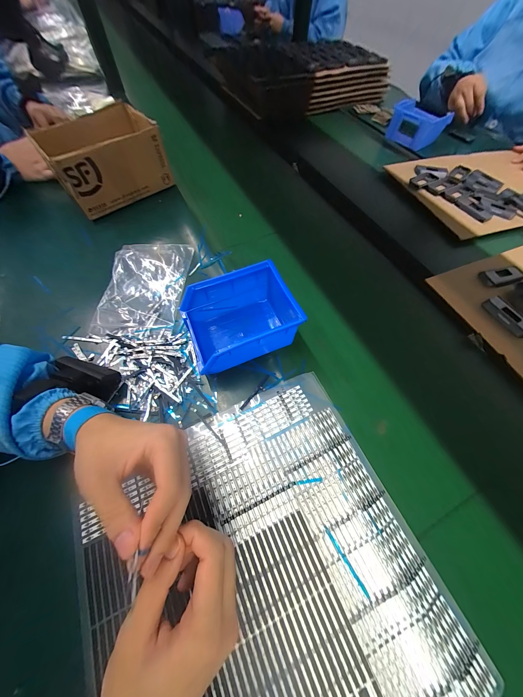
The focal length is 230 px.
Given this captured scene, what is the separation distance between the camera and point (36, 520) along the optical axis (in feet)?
0.812

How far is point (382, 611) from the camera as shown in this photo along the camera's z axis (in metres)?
0.205

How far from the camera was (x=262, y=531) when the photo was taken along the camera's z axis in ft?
0.760

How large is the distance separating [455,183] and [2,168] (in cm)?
101.5

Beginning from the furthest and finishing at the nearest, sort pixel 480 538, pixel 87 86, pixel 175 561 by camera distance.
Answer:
pixel 87 86, pixel 480 538, pixel 175 561

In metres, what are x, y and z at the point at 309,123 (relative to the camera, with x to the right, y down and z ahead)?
(0.167, -0.775, 0.786)

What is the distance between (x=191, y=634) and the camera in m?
0.145

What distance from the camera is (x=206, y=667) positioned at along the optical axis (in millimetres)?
143

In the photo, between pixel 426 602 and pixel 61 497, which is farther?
pixel 61 497

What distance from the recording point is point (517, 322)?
357 mm

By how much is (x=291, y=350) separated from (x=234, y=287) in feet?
0.396

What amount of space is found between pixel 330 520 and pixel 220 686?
0.152 meters

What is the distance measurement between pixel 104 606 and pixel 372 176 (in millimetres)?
929

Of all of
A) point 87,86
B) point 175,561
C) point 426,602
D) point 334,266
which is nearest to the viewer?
point 175,561

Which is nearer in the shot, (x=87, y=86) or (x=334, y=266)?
(x=334, y=266)

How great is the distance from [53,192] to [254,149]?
626 mm

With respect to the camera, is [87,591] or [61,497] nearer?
[87,591]

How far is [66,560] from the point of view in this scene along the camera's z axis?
0.783ft

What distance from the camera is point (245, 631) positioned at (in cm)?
20.0

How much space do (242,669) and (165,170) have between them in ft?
2.358

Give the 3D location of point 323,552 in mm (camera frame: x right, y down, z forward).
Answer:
(61, 201, 224)

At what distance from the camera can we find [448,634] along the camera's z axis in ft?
0.649

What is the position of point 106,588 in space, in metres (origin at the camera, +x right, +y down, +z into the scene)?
(-0.148, 0.230, 0.219)
